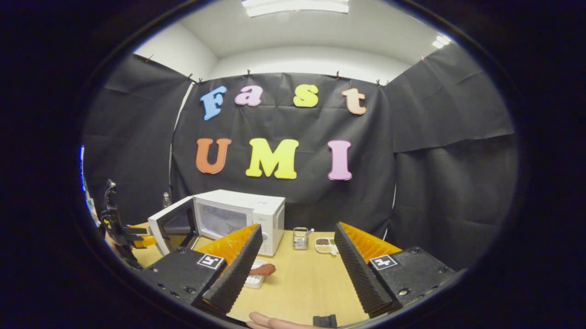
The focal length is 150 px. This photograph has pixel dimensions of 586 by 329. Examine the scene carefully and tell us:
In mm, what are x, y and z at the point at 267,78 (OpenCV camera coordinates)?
(-221, -870, 1043)

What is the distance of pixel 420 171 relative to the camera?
68.9cm

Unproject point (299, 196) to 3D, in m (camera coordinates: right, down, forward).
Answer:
(0.040, 0.223, 0.990)

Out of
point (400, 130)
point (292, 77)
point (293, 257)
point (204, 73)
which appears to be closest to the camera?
point (293, 257)

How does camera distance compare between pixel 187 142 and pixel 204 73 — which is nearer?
pixel 187 142

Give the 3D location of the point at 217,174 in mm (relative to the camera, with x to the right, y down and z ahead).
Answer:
(-575, 64, 1023)

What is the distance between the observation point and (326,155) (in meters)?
1.01

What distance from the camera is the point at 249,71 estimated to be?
3.497 feet

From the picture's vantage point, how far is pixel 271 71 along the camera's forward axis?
3.821 ft

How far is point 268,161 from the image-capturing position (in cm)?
102.7

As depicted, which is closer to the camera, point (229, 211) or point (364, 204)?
point (229, 211)

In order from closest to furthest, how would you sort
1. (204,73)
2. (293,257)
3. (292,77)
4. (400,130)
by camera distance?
1. (293,257)
2. (400,130)
3. (292,77)
4. (204,73)

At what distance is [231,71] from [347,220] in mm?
2131

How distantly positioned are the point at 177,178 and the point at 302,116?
4.047 feet

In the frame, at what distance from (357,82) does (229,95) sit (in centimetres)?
114.2

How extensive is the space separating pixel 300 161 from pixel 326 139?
260 mm

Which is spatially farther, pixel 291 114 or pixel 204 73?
pixel 204 73

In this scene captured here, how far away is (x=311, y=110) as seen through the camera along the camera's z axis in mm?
1044

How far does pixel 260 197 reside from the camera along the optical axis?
0.80 m

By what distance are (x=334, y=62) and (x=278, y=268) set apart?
6.226 ft

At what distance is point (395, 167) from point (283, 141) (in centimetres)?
88.5

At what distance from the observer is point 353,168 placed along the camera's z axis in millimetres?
1002

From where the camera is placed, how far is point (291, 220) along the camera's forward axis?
983 mm
